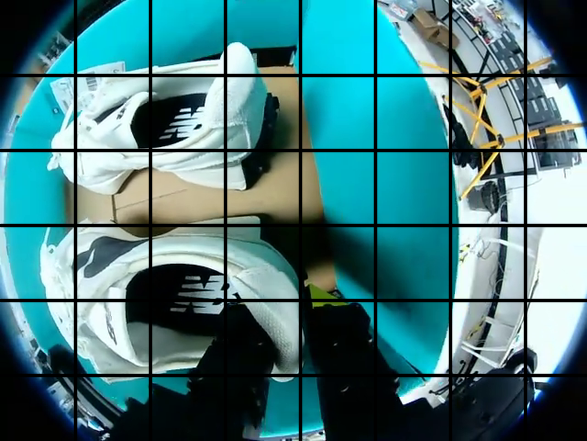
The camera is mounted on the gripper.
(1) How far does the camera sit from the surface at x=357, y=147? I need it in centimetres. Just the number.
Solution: 10.9
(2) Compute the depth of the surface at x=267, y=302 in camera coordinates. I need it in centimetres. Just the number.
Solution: 7.4
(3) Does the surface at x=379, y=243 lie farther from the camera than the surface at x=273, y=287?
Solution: yes
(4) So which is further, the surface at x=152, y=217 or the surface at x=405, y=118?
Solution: surface at x=152, y=217
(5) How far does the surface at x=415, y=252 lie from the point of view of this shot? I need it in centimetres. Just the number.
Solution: 7.5
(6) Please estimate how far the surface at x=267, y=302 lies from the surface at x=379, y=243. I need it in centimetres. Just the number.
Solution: 7.2
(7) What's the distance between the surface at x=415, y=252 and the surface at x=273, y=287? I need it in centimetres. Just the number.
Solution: 6.6
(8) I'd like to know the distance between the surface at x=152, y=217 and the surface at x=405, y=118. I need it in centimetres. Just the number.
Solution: 23.5
